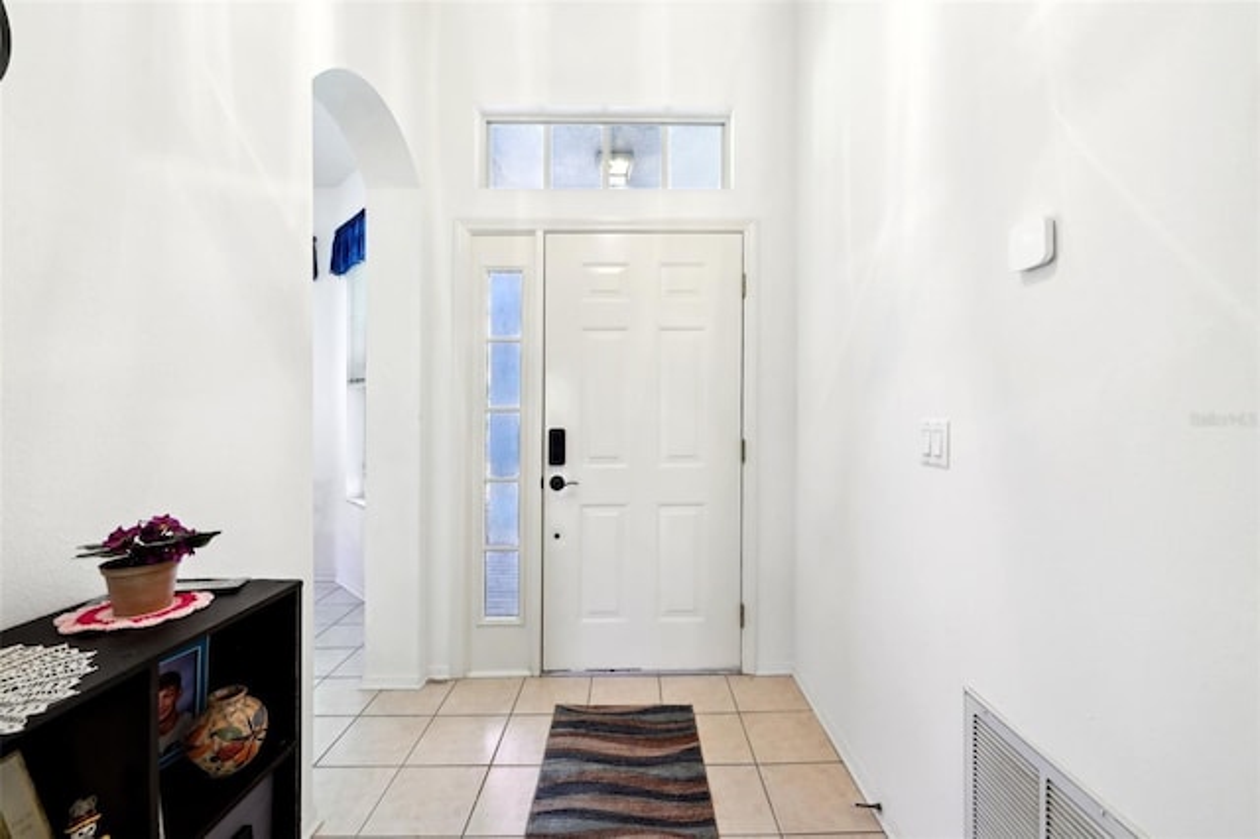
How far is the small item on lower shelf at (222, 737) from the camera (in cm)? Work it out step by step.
Endpoints: (248, 688), (203, 772)
True size ≈ 17.1 cm
Size in the image = √((248 − 203)² + (772 − 688)²) = 95 px
Focal length ≈ 570 px
Distance = focal length × true size ÷ size in the image = 570 × 17.1 ÷ 95 = 102.6 cm
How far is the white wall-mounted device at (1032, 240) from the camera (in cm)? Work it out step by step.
Endpoints: (1032, 216), (1032, 271)
True size ≈ 10.5 cm
Size in the image = 271 − 216 = 55 px
Distance = focal length × true size ÷ size in the image = 570 × 10.5 ÷ 55 = 108.8 cm
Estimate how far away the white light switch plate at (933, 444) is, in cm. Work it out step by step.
Endpoints: (936, 419), (936, 468)
True size ≈ 12.7 cm
Size in the image = 468 − 419 = 49 px
Distance = focal length × true size ÷ size in the image = 570 × 12.7 ÷ 49 = 147.7 cm
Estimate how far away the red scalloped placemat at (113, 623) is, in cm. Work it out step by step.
Endpoints: (52, 624), (211, 604)
True size ≈ 25.9 cm
Size in the image = √((211 − 52)² + (624 − 604)²) = 160 px
Distance = focal length × true size ÷ size in the image = 570 × 25.9 ÷ 160 = 92.3 cm
